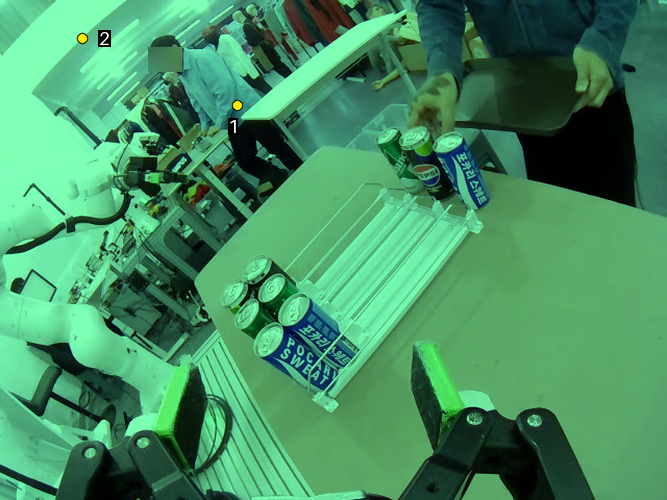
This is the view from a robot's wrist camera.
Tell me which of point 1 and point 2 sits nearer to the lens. point 1
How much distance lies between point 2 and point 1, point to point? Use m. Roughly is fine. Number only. 2.6
